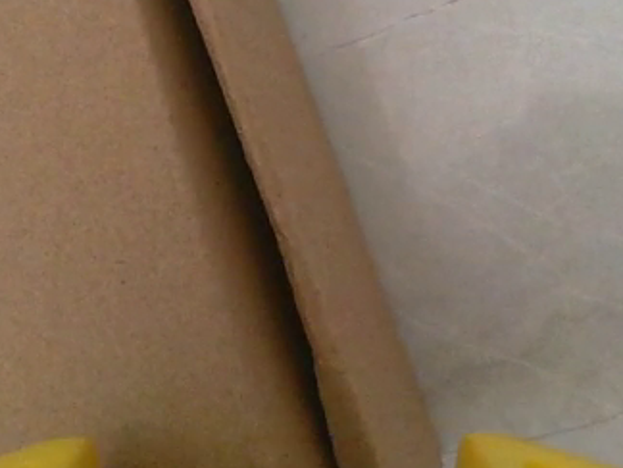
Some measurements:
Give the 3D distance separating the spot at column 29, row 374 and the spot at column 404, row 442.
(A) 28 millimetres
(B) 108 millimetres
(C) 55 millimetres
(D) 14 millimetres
(C) 55 millimetres

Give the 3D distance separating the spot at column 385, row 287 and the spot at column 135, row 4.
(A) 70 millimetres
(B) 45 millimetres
(A) 70 millimetres

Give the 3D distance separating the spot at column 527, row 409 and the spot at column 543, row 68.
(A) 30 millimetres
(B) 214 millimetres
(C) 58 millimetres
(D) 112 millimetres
(C) 58 millimetres

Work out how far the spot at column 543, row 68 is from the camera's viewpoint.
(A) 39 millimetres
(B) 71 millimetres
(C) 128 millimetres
(C) 128 millimetres

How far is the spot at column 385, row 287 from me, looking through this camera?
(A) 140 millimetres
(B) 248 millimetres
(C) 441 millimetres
(A) 140 millimetres

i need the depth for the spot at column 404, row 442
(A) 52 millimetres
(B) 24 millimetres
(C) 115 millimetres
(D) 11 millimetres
(C) 115 millimetres

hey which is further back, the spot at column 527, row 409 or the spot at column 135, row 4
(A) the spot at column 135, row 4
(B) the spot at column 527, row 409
(B) the spot at column 527, row 409

